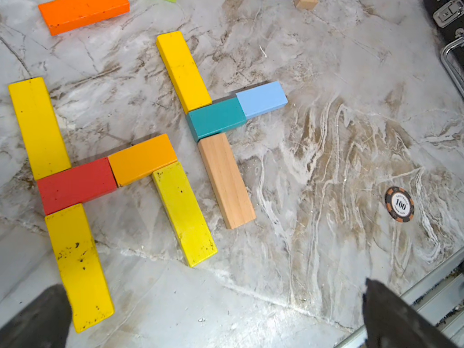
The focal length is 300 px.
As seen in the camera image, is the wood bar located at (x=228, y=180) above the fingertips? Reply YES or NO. YES
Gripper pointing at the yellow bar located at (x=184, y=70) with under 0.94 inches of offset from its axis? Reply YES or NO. NO
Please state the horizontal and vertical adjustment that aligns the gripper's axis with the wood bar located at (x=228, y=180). right: 0.013 meters, down: 0.089 meters
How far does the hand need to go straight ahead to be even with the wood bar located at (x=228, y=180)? about 0.184 meters
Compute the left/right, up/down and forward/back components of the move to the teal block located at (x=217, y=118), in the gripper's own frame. right: 0.002 meters, down: 0.045 meters, forward: 0.227 meters
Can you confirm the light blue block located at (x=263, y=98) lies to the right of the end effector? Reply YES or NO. YES
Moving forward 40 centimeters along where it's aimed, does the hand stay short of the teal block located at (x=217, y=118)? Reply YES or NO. NO
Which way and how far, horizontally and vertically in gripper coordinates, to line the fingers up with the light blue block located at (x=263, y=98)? right: 0.055 meters, down: 0.036 meters
